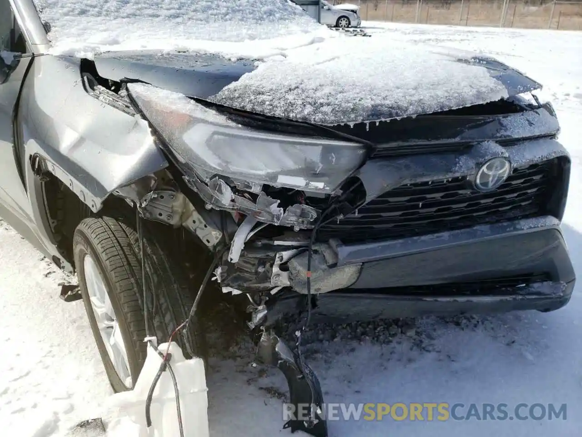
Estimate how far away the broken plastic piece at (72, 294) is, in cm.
260.7
